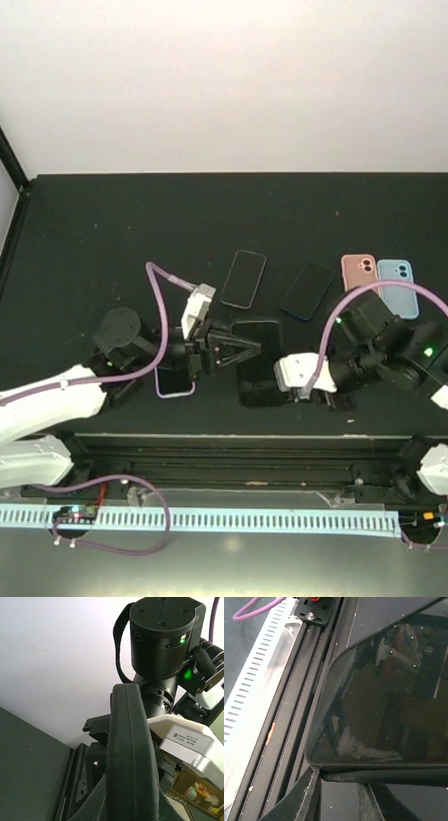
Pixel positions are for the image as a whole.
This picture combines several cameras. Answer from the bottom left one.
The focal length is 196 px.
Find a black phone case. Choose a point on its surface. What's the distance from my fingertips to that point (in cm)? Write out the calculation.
Where the fingertips would meet: at (127, 785), depth ≈ 9.6 cm
Black phone case: at (130, 761), depth ≈ 6.0 cm
Ahead = object depth - fingertip depth = 6.0 - 9.6 = -3.6 cm
Right of the fingertips ≈ 0.1 cm
Down from the fingertips ≈ -2.0 cm
Distance = √(ahead² + right² + down²) = √((-3.6)² + 0.1² + (-2.0)²) = 4.1 cm
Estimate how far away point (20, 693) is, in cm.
63.3
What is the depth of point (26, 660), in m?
0.602
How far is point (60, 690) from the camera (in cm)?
64.9
